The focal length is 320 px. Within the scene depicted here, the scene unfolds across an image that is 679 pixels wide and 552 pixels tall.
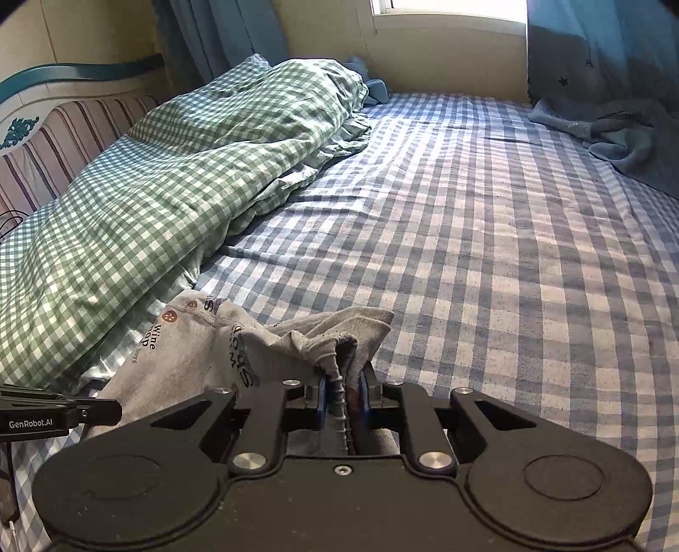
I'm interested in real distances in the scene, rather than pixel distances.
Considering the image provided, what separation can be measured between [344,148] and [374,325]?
536mm

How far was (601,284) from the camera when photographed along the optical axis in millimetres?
302

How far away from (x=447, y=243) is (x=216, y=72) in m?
1.016

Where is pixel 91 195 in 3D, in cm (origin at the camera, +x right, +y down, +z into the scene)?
(-46.8, -18.2, 43.0)

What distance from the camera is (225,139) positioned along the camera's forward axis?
1.661 feet

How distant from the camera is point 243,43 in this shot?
77.4 cm

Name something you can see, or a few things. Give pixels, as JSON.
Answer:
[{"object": "pants", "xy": [200, 344]}, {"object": "striped headboard", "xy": [72, 136]}]

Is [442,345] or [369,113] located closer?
[442,345]

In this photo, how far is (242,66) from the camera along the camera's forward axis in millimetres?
656

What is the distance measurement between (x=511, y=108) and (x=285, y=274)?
0.827 m

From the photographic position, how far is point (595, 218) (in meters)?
0.381

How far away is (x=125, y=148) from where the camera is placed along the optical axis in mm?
582

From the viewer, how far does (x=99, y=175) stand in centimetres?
47.6

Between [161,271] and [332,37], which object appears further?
[332,37]

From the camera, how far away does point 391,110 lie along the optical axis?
0.760 m

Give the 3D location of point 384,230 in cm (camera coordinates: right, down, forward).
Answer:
(5.6, -8.4, 42.3)

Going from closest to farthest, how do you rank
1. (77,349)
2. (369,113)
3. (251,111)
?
1. (77,349)
2. (251,111)
3. (369,113)

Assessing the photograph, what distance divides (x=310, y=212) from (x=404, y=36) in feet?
2.510
